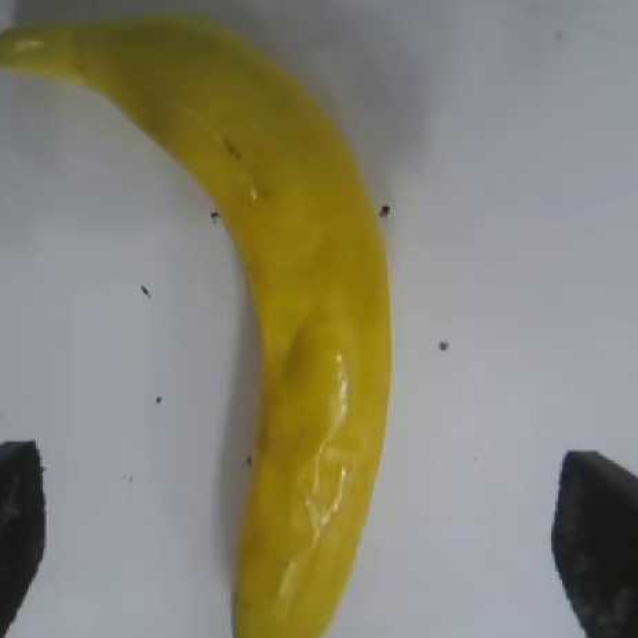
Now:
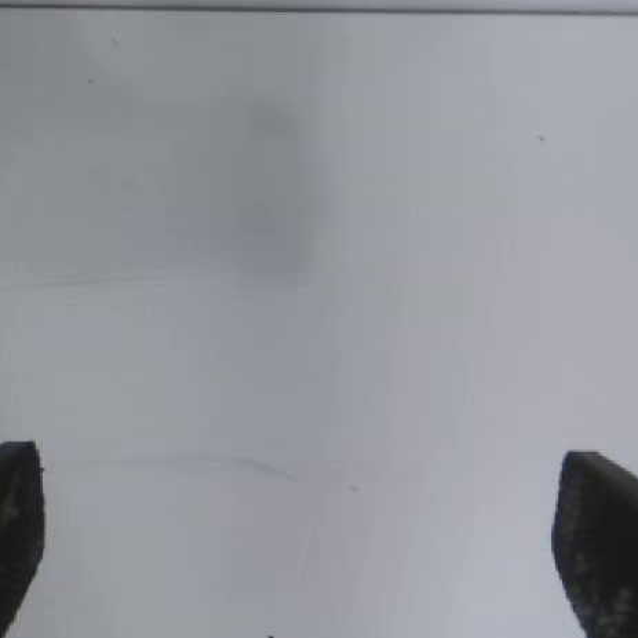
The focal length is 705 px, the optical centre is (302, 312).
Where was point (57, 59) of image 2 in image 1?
out of view
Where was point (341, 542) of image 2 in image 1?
[523, 105]
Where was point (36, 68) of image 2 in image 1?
out of view
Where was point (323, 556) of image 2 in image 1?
[493, 117]
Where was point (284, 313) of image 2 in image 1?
out of view
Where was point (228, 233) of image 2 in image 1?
out of view
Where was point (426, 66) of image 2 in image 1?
out of view
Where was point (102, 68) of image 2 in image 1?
out of view
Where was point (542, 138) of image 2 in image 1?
out of view
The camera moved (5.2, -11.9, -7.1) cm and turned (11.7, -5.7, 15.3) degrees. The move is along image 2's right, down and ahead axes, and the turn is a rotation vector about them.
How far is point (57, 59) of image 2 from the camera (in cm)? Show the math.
Match in image 1: out of view, so can't triangulate
Depth ~ 26.5 cm
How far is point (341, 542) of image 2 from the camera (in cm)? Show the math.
Match in image 1: (523, 105)
Lens distortion: small
Without the rotation = (523, 105) rotated by (-11.7, 5.7, -15.3) degrees = (546, 190)
Disparity in y = 190 - 542 = -352 px
Pixels from centre = 190 - 312 = -122 px
Depth = (focal length * move down - pixels from centre * move ahead) / disparity = (705 * (-11.9) - (-122) * (-7.1)) / (-352) = (-8389.5 - 866.2) / (-352) = -9255.7 / (-352) = 26.3 cm
